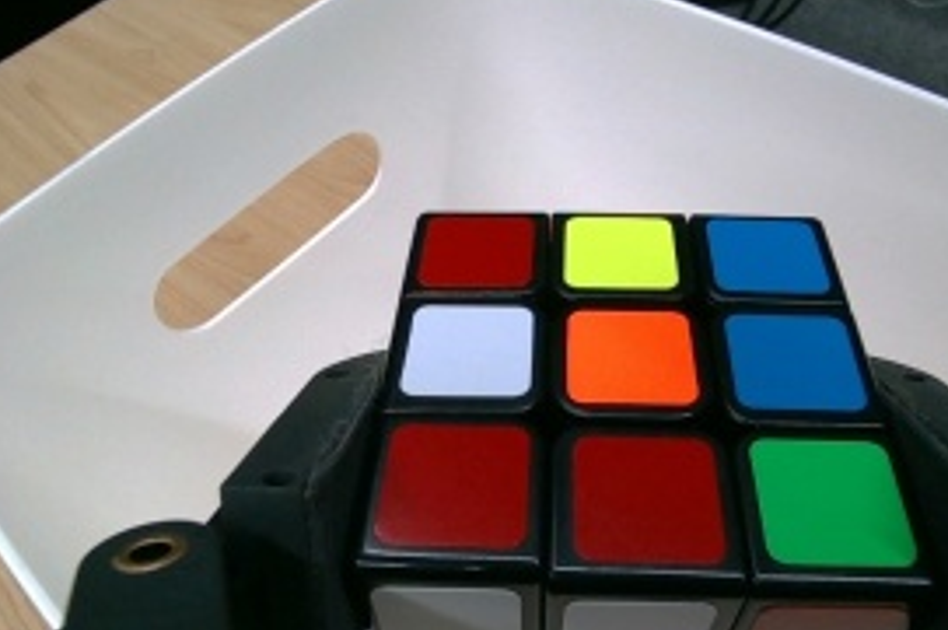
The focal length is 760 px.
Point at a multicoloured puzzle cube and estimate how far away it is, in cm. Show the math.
Position in the image: (641, 568)
Endpoints: (376, 484), (900, 484)
Apparent size = 900 - 376 = 524 px
Actual size ~ 5.6 cm
Distance from the camera = focal length * actual size / apparent size = 760 * 5.6 / 524 = 8.1 cm
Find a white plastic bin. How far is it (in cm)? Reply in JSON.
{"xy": [547, 92], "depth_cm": 23.2}
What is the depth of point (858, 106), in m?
0.173
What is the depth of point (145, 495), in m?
0.211
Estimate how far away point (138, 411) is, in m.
0.213
